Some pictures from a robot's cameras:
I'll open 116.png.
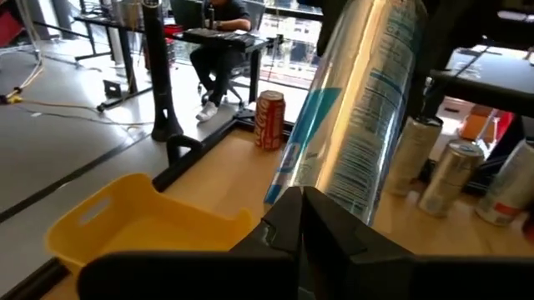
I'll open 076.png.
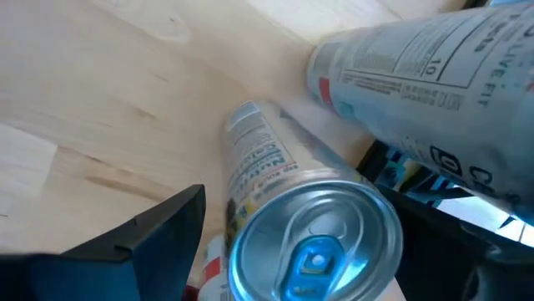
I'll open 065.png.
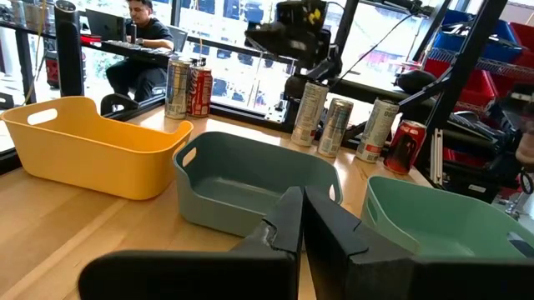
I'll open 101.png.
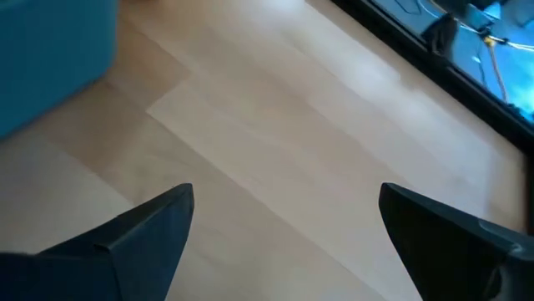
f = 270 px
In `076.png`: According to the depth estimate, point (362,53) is 0.4 ft from the camera.
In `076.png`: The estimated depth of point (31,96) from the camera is 0.6 ft.
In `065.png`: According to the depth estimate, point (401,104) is 2.3 ft from the camera.
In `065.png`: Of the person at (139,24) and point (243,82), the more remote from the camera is point (243,82).
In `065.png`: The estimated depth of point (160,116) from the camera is 2.2 ft.
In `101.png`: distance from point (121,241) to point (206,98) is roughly 0.5 ft
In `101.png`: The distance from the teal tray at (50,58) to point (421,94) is 1.0 ft.
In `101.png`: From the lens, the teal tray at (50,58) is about 0.4 ft away.
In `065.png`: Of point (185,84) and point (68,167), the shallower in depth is point (68,167).
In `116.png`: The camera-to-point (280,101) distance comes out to 1.9 ft.
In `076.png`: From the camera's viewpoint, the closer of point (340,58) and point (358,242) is point (358,242).
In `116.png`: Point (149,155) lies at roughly 6.6 ft from the camera.
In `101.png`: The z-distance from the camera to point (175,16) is 0.7 ft.
